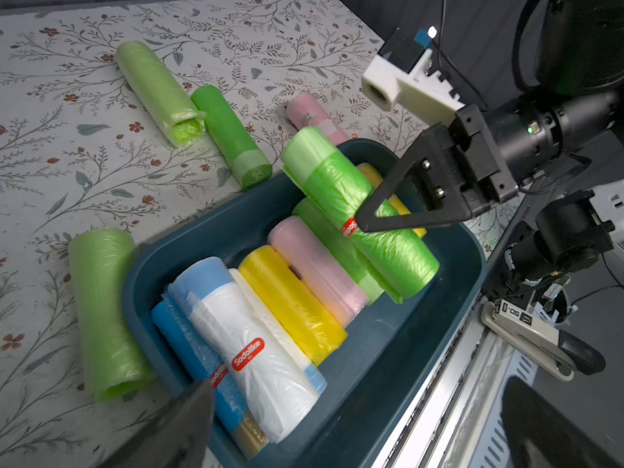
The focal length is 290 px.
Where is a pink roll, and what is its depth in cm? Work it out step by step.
Pixel: (318, 265)
Edges: (278, 223), (357, 313)
Size in the image = √((357 − 278)² + (313 − 223)²) = 120 px
True size ≈ 12.6 cm
Depth = focal length × true size ÷ size in the image = 290 × 12.6 ÷ 120 = 30.4 cm
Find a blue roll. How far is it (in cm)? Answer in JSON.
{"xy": [185, 337], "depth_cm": 24.5}
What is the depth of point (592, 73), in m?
0.169
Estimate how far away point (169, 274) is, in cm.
27.9
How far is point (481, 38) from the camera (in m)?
0.646
